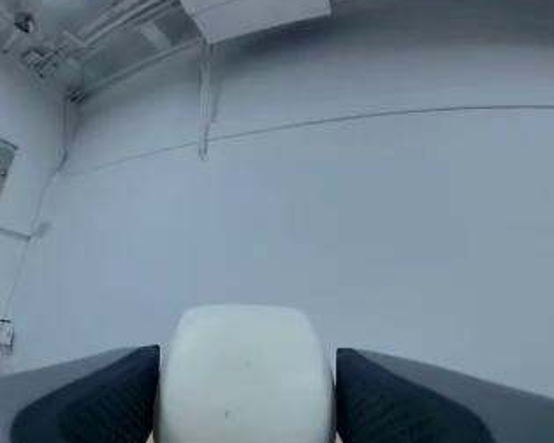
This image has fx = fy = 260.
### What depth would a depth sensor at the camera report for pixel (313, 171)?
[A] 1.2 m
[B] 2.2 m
[A]

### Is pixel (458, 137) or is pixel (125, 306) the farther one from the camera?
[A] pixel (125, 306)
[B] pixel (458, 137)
[A]

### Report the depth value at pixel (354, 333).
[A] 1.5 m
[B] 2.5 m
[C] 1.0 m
[C]

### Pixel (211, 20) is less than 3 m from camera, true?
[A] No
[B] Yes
[B]

